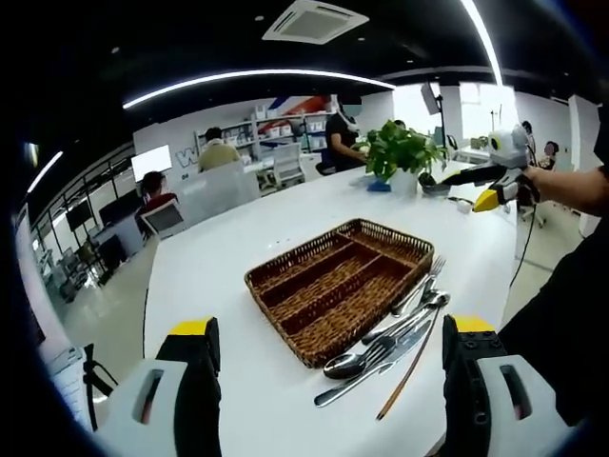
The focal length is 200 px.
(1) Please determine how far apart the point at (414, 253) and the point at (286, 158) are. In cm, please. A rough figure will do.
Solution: 259 centimeters
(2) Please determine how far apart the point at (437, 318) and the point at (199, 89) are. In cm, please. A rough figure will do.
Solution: 473 centimeters
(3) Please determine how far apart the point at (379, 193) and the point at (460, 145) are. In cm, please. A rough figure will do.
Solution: 444 centimeters
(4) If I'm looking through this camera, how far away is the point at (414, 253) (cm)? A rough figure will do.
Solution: 45 centimeters
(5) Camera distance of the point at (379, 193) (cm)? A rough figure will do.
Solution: 90 centimeters
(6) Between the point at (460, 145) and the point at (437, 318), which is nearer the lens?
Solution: the point at (437, 318)
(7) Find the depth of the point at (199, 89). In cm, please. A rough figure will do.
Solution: 268 centimeters
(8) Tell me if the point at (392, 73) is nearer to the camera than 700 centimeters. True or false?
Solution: true
